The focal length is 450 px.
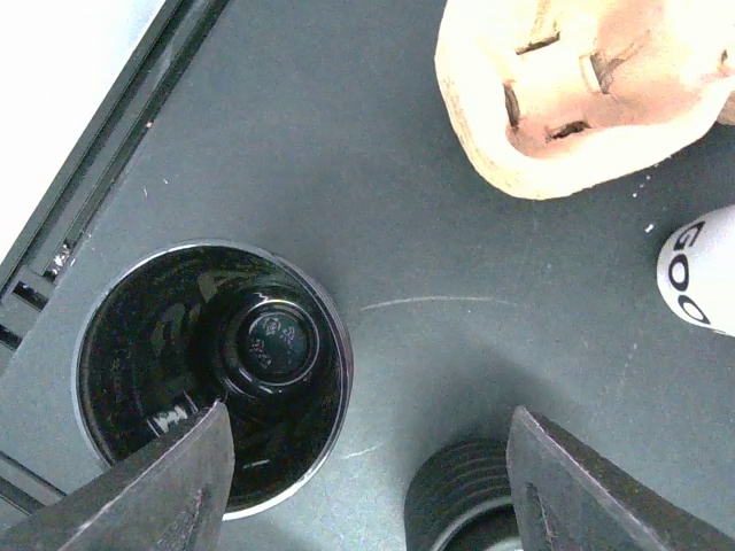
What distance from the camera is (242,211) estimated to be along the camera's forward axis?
0.261m

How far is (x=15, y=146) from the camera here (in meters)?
0.273

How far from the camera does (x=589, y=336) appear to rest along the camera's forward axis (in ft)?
0.831

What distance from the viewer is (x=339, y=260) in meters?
0.259

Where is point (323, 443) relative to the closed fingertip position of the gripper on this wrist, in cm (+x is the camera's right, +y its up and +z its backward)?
(-1.5, -2.0, -4.9)

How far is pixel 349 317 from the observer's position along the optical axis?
0.843 ft

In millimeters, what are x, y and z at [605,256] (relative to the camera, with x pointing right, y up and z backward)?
(135, 13, -255)

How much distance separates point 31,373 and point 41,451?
0.150ft

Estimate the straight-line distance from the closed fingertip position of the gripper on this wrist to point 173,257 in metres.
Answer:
0.092

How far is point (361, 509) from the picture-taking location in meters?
0.253

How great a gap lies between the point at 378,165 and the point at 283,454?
16.4 centimetres

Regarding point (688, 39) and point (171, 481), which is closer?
point (171, 481)

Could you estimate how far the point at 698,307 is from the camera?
0.222m

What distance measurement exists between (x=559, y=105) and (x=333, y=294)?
0.153m

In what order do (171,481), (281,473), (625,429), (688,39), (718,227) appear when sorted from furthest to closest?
(625,429) → (718,227) → (688,39) → (281,473) → (171,481)

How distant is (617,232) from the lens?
0.837 feet

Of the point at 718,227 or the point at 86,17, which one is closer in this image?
the point at 718,227

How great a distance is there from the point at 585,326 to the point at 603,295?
0.021m

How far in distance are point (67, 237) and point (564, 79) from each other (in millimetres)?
295

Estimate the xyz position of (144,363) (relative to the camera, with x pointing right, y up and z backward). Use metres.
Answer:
(-0.086, -0.032, -0.171)

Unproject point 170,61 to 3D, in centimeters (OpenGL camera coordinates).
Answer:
(-11.9, 13.0, -26.8)

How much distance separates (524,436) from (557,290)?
0.181m

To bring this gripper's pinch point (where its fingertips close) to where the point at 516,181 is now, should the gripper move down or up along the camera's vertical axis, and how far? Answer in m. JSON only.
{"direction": "up", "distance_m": 0.075}

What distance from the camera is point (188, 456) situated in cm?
7.8

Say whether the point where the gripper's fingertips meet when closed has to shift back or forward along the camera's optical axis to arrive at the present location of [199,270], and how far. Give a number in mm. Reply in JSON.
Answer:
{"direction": "forward", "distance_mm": 74}

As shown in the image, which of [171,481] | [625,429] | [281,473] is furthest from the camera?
[625,429]

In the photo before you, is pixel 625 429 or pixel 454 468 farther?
pixel 625 429
